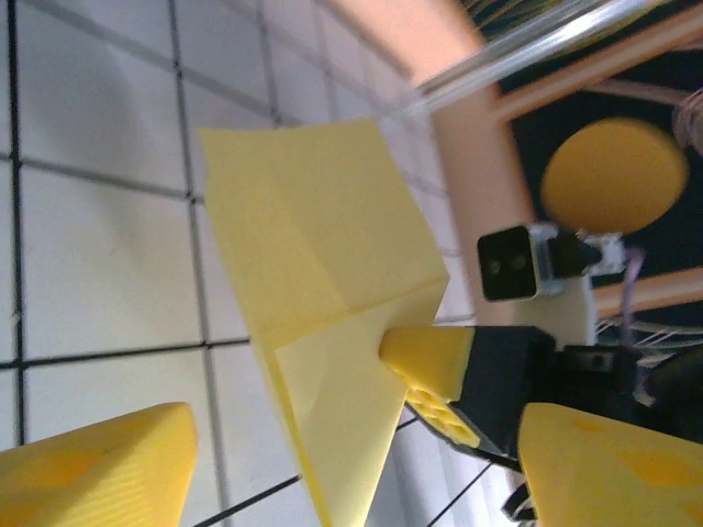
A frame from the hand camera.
[request] When you look at this photo, can you tell me which of the two, the surface at <360, 350> or the surface at <368, 71>, is positioned farther away from the camera that took it?
[reply] It would be the surface at <368, 71>.
[request] distance camera the surface at <90, 472>
Use mm.
[reply] It's roughly 65mm from the lens.
[request] how far is the surface at <682, 338> from the surface at <261, 71> in real life
Use mm.
[reply] Just about 637mm.
[request] Estimate the real-world distance between the surface at <360, 350> and the surface at <353, 428>. Use mm.
[reply] Approximately 32mm.
[request] Which one is closer to the lens, the surface at <353, 428> or the surface at <261, 71>, in this image?
[reply] The surface at <353, 428>.
[request] How far does the camera sit from the surface at <682, 338>? Use mm.
[reply] About 592mm from the camera.
